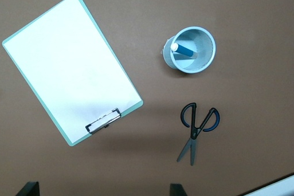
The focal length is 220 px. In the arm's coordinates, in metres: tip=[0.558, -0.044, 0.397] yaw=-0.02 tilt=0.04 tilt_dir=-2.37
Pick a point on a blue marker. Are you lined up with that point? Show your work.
Blue marker: at (184, 49)
Where the gripper would land: (119, 109)
Error right in the image ≈ 0.137 m
Error up in the image ≈ 0.134 m
Image right, in the arm's axes = (cos(yaw), sin(yaw)) = (cos(-0.02), sin(-0.02)) = (1.000, -0.020)
Image up, in the arm's axes = (-sin(yaw), cos(yaw)) = (0.020, 1.000)
Move = error right × image right + error up × image up = 0.137 × (1.000, -0.020) + 0.134 × (0.020, 1.000) = (0.140, 0.131) m
New position = tip + move = (0.558, -0.044) + (0.140, 0.131) = (0.698, 0.087) m
Distance to move = √(0.140² + 0.131²) = 0.192 m
Lined up (within 0.02 m)? 0.192 ≥ 0.02, so no
